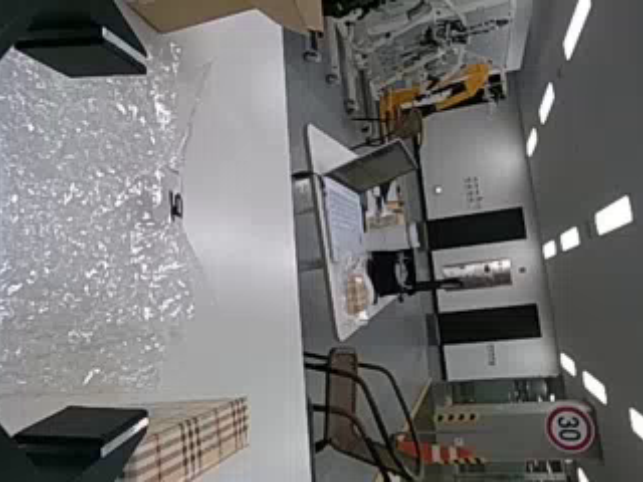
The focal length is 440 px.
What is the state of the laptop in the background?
It is open.

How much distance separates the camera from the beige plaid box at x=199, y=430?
about 0.25 m

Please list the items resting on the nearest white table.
A sheet of clear bubble wrap, a plaid box and part of a brown cardboard box are on the table.

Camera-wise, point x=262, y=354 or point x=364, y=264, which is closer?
point x=262, y=354

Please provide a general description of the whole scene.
The view is turned on its side and shows a large indoor workspace with bright ceiling lights. A white work surface with packing material is in the foreground, while a second table and chairs stand behind it. Further back are machinery, pale walls with dark panels, and a round speed limit sign.

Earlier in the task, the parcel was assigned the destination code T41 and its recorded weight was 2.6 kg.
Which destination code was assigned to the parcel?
Destination code T41.

